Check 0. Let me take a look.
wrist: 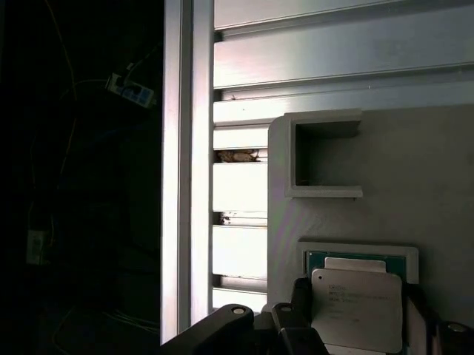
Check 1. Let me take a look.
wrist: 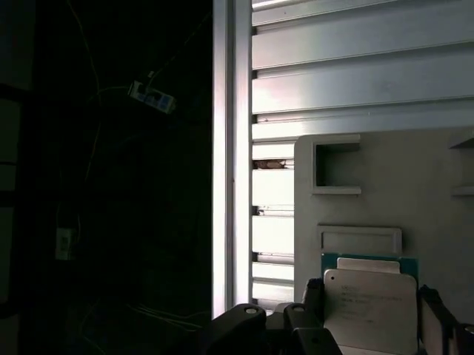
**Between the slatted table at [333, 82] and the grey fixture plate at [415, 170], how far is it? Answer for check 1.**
Just about 8.5 centimeters.

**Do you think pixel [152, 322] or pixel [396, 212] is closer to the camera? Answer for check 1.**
Pixel [396, 212], I think.

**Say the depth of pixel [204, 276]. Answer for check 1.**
Pixel [204, 276] sits about 110.6 centimeters away.

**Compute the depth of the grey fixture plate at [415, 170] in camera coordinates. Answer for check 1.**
I'd say 19.6 centimeters.

